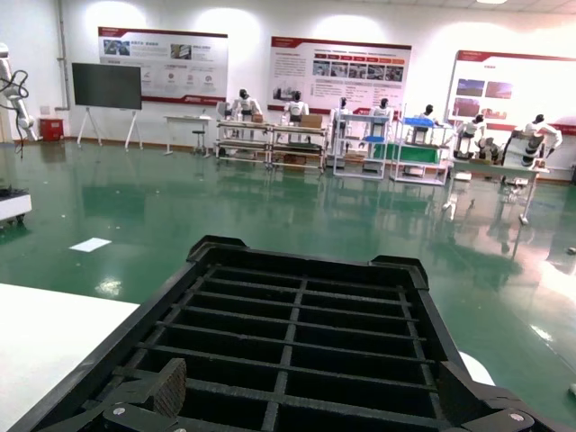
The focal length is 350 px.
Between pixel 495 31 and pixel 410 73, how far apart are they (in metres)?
1.40

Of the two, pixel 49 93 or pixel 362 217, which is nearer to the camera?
pixel 362 217

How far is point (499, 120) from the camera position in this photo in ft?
18.75

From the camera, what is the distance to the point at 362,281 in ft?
1.72

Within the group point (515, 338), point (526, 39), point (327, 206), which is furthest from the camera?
point (526, 39)

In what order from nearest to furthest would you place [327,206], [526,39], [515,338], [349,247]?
[515,338] → [349,247] → [327,206] → [526,39]

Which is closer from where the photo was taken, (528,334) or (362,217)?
(528,334)

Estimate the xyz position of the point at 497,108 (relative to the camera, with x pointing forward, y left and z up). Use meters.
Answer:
(5.700, -3.384, 1.793)

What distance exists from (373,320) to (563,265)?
3.38m

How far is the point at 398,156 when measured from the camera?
5.46 m

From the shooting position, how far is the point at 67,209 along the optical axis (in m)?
3.36

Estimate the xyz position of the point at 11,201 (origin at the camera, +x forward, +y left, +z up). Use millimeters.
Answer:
(2770, 2215, 136)

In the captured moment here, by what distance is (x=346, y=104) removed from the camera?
612.2cm

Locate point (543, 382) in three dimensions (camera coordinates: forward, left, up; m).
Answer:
(1.602, -1.164, -0.753)

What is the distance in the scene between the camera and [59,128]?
649.5 centimetres

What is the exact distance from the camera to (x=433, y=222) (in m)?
3.82

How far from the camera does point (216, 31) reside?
6.17 meters

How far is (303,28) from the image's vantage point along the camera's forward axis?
5.98 metres

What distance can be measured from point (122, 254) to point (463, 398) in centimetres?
276.4

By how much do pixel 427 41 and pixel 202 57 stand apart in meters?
3.85

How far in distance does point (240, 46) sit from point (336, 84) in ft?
5.95

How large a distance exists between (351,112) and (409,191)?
5.888 feet

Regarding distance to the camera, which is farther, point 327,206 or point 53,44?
point 53,44
